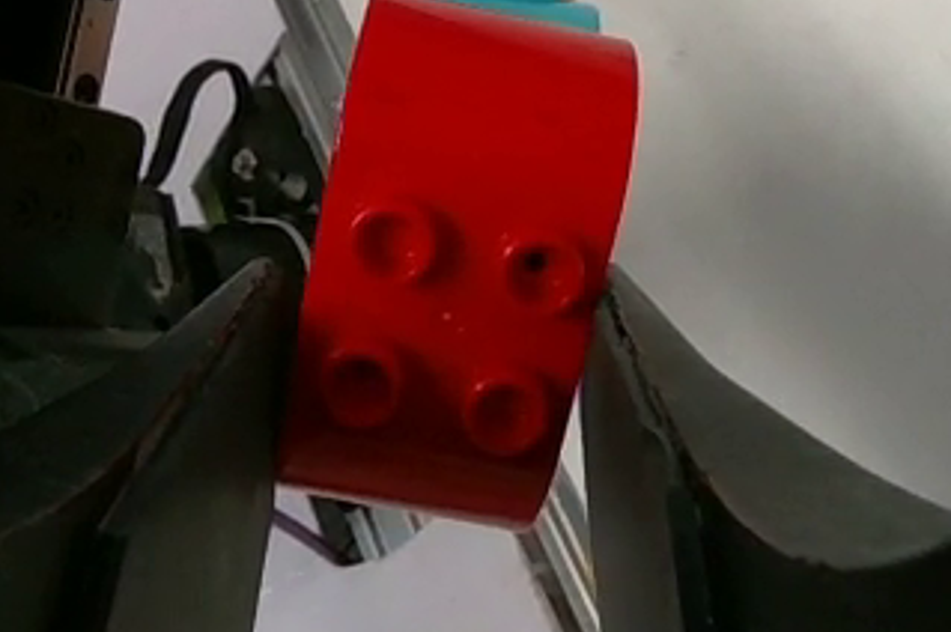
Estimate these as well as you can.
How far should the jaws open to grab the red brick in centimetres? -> 3.1
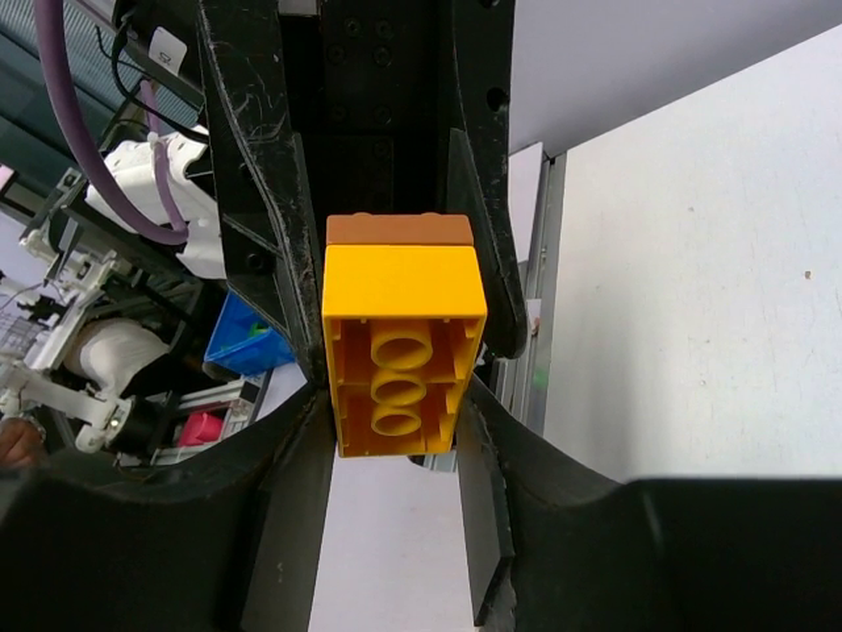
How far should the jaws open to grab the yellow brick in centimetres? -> 3.1
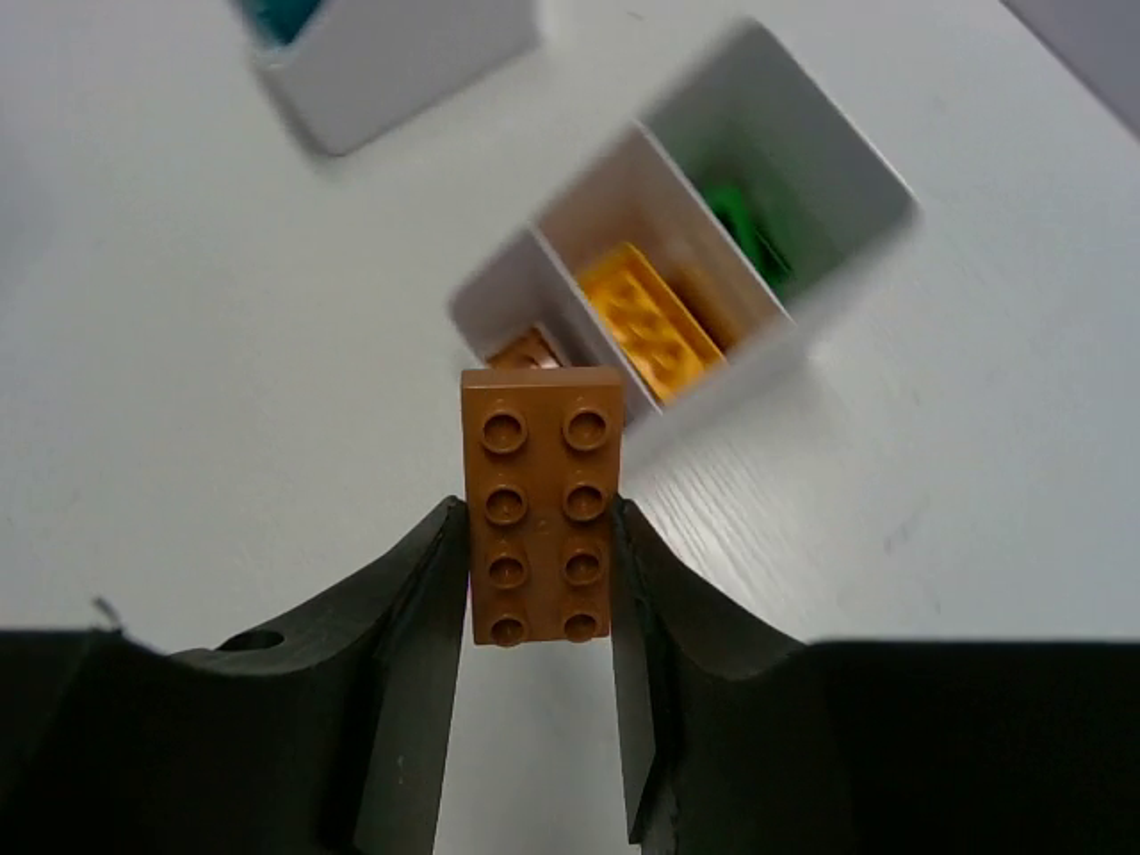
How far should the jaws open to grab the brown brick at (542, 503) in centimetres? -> 2.9
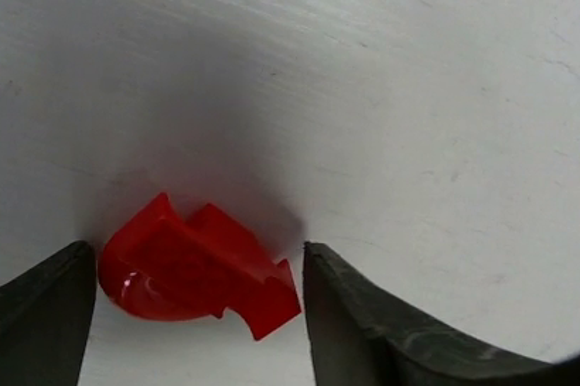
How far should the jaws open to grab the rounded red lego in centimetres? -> 2.9
